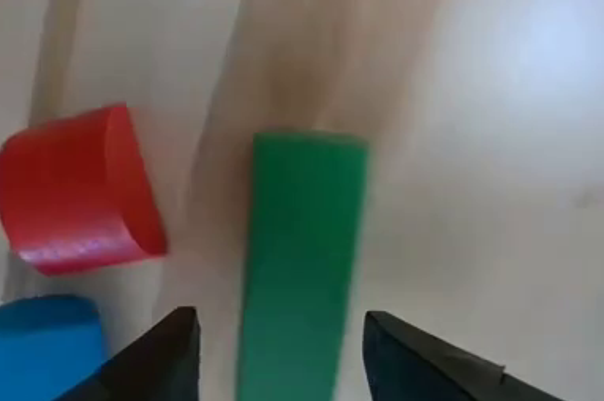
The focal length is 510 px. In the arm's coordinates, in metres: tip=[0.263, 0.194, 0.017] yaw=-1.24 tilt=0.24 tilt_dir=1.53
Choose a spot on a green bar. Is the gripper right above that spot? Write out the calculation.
Green bar: pixel (299, 303)
Going straight down, the gripper lands at: (290, 310)
Error right in the picture ≈ 0.002 m
Error up in the picture ≈ 0.002 m
Picture right, in the arm's axes = (cos(yaw), sin(yaw)) = (cos(-1.24), sin(-1.24)) = (0.325, -0.946)
Picture up, in the arm's axes = (-sin(yaw), cos(yaw)) = (0.946, 0.325)
Move = error right × picture right + error up × picture up = 0.002 × (0.325, -0.946) + 0.002 × (0.946, 0.325) = (0.003, -0.001) m
New position = tip + move = (0.263, 0.194) + (0.003, -0.001) = (0.266, 0.193) m
Distance to move = √(0.003² + (-0.001)²) = 0.003 m
Lined up (within 0.02 m)? 0.003 < 0.02, so yes
